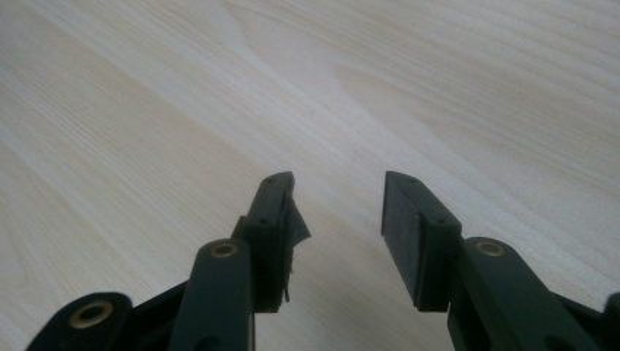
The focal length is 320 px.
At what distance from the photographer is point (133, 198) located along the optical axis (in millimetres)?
173

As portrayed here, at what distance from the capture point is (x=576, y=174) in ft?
0.437

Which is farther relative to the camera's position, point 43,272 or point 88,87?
point 88,87

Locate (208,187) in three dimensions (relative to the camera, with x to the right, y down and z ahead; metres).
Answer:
(-0.052, 0.007, 0.165)

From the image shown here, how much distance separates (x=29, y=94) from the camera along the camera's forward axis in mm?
206

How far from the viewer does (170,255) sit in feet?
0.528

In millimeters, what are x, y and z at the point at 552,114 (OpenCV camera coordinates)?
(108, -27, 140)

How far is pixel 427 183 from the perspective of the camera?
0.144m

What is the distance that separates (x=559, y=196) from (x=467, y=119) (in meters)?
0.049

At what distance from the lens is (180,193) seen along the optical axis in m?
0.167

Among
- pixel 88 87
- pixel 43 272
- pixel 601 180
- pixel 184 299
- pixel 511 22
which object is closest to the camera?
pixel 184 299

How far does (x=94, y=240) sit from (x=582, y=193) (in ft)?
0.774

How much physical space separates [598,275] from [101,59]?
281mm

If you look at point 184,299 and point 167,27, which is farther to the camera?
point 167,27

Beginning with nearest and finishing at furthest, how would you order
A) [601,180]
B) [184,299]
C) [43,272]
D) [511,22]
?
[184,299], [601,180], [511,22], [43,272]

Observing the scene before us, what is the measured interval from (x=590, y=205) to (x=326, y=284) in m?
0.114

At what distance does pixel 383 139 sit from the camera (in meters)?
0.153

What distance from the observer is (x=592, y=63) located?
0.141 meters

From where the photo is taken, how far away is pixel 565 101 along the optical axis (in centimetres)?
14.0

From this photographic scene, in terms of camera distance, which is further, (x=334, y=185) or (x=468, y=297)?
(x=334, y=185)

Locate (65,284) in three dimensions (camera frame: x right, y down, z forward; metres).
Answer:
(-0.131, 0.059, 0.169)

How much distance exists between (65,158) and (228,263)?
0.181 m

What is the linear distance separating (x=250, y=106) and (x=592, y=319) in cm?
15.4
